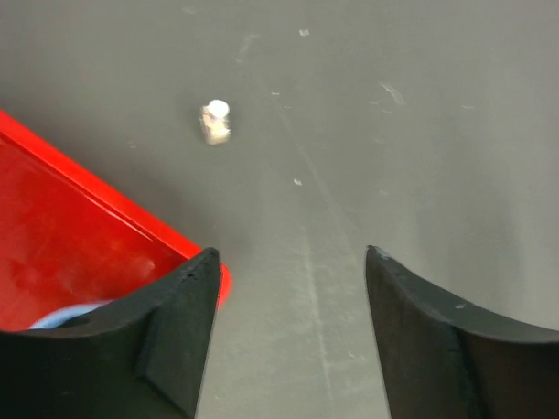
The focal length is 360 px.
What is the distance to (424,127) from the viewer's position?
466mm

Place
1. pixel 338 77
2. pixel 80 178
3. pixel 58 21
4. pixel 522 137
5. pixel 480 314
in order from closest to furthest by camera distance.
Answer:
pixel 480 314, pixel 80 178, pixel 58 21, pixel 338 77, pixel 522 137

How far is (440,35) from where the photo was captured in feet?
1.597

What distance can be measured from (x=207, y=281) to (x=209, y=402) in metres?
0.299

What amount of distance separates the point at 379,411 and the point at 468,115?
403 millimetres

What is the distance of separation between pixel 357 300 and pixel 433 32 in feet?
1.240

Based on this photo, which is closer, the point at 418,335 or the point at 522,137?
the point at 418,335

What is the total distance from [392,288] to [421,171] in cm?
39.1

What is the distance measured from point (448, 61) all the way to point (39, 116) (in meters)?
0.502

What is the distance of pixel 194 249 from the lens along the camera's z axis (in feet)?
0.999

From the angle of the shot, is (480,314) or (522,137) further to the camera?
(522,137)

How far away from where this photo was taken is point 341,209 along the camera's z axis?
1.396 feet

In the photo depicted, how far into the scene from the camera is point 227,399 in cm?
37.4

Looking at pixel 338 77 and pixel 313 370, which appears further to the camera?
pixel 338 77

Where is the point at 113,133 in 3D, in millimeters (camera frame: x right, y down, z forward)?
(-170, -78, 370)

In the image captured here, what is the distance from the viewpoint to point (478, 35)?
0.504m

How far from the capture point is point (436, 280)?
1.478 ft

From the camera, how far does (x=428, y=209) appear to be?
1.497ft

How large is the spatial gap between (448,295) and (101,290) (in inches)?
13.64

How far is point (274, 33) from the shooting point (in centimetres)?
42.4

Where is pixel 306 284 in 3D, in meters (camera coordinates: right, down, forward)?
(0.030, 0.085, 0.406)

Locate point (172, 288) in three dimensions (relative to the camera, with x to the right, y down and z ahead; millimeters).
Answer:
(-30, 22, 100)

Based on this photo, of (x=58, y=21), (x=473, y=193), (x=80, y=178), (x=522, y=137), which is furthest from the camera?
(x=522, y=137)
